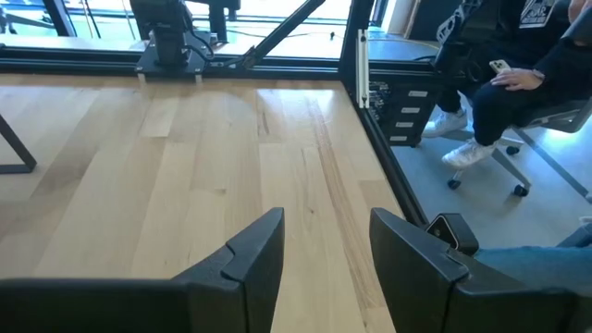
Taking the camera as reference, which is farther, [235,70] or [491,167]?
[491,167]

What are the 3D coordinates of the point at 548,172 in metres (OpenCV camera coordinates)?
(1.567, 0.019, 1.854)

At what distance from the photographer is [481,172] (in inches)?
69.99

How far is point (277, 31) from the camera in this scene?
58.9 centimetres

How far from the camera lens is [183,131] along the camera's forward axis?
1.613 ft

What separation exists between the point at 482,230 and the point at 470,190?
0.901 feet

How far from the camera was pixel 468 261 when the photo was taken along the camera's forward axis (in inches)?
2.63

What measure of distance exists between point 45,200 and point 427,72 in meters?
0.749

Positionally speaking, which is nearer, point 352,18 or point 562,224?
point 352,18

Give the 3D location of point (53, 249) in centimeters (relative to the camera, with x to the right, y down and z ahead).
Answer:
(-27.0, 8.8, 32.5)

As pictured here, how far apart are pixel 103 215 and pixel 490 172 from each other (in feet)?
6.543

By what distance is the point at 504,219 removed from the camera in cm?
152.4

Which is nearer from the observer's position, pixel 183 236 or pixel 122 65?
pixel 183 236

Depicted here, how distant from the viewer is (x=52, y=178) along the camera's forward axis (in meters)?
0.395

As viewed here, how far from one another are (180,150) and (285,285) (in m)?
0.264

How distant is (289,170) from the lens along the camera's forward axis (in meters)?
0.450

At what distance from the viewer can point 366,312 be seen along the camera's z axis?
0.313 metres
